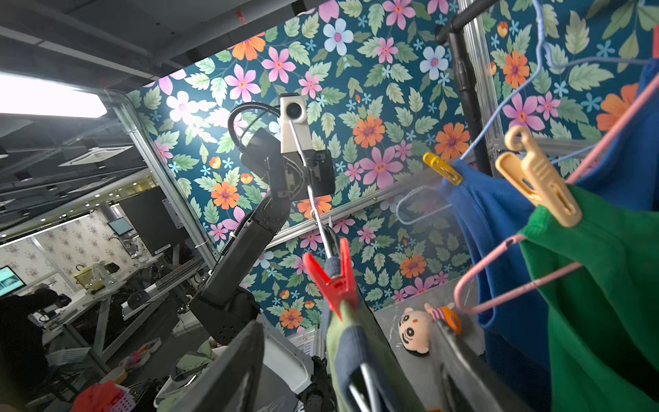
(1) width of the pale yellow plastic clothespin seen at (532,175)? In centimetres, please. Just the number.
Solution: 2.7
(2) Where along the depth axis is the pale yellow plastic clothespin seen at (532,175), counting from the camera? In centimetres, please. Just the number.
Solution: 13.5
